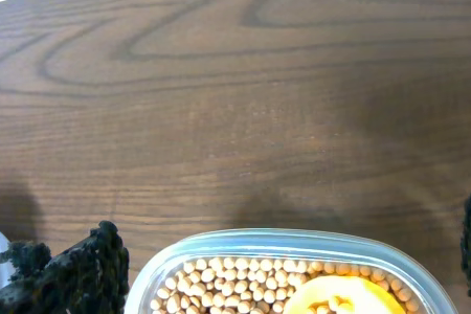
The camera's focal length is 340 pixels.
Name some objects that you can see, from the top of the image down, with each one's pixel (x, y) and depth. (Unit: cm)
clear glass container: [306, 245], 16.2 cm
beige bead: [343, 268], 16.4 cm
beige bead: [207, 275], 18.5 cm
yellow object: [356, 294], 16.2 cm
beige bead: [404, 295], 15.2 cm

